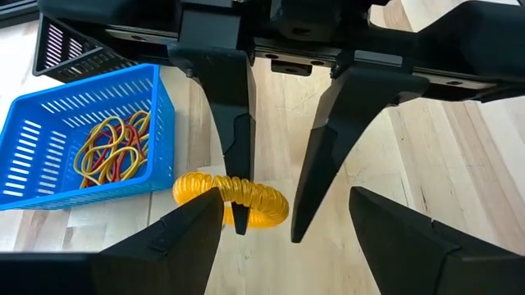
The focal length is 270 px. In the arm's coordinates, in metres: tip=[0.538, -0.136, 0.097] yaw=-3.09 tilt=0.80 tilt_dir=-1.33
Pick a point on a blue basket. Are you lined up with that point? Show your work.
Blue basket: pixel (49, 123)
Going straight down, the gripper lands at: (290, 197)
Error right in the picture ~ -0.253 m
Error up in the picture ~ 0.110 m
Picture right, in the arm's axes = (cos(yaw), sin(yaw)) = (cos(-3.09), sin(-3.09)) = (-0.999, -0.052)
Picture up, in the arm's axes = (-sin(yaw), cos(yaw)) = (0.052, -0.999)
Move = error right * picture right + error up * picture up = -0.253 * (-0.999, -0.052) + 0.110 * (0.052, -0.999) = (0.258, -0.097) m
Target = tip + move = (0.538, -0.136) + (0.258, -0.097) = (0.796, -0.233) m
Length of the move = sqrt(0.258**2 + (-0.097)**2) = 0.276 m
Lined up (within 0.02 m)? 0.276 >= 0.02, so no
